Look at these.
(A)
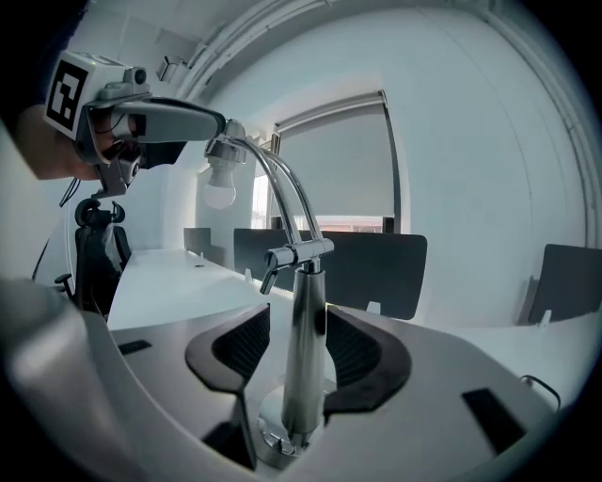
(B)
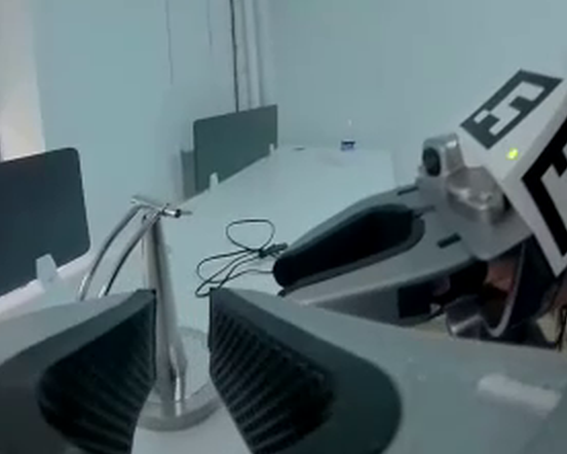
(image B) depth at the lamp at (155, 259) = 11.8 inches.
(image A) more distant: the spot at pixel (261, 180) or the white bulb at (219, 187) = The spot at pixel (261, 180).
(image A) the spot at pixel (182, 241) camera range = 60.2 inches.
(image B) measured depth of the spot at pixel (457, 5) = 50.7 inches.
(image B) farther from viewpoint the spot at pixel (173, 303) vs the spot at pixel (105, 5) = The spot at pixel (105, 5).
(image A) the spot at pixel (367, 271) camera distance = 14.9 inches.
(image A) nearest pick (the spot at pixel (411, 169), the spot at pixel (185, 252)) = The spot at pixel (411, 169).
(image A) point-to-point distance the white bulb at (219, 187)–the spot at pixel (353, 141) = 29.4 inches.
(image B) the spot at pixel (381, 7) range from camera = 53.2 inches.
